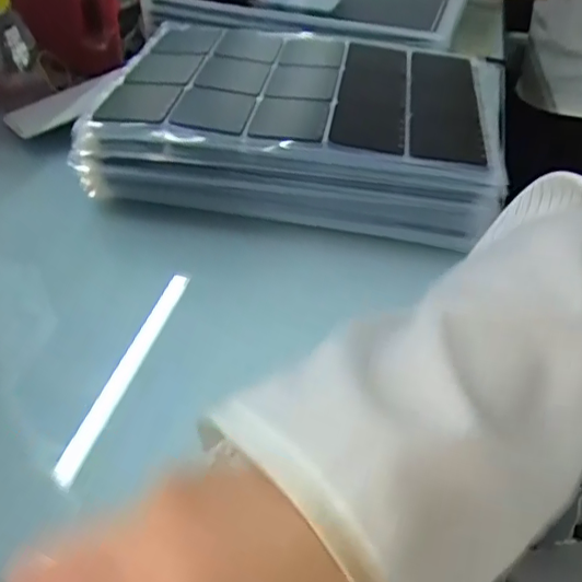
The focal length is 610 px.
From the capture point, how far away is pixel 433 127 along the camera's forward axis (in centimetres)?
47.7

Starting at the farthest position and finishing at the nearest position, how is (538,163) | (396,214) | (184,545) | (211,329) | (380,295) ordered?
1. (538,163)
2. (211,329)
3. (380,295)
4. (396,214)
5. (184,545)

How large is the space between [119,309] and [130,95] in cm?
19.2

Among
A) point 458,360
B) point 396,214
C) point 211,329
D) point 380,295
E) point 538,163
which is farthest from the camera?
point 538,163

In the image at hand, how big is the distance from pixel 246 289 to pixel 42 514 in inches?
11.51

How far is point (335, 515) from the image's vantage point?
18.6cm

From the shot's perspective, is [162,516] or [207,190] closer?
[162,516]

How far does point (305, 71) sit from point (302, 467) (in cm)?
36.7

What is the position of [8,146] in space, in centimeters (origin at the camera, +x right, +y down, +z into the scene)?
(-22.3, -11.4, 48.0)

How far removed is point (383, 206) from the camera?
0.39 metres

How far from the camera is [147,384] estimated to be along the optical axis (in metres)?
0.54

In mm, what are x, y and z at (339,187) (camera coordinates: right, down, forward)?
(31, -66, 388)

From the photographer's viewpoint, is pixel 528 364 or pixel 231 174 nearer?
pixel 528 364

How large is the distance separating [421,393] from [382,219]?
7.58 inches

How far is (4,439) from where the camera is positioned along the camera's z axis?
538mm

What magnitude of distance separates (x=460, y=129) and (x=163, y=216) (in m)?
0.24

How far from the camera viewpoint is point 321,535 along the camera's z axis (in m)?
0.18

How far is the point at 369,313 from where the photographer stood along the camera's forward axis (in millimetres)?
463

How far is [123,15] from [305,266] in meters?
0.34

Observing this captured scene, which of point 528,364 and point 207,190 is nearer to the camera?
point 528,364

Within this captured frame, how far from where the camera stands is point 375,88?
1.587 ft

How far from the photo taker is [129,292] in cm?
53.5

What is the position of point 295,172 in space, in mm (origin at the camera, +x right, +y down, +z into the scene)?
(3, -76, 389)
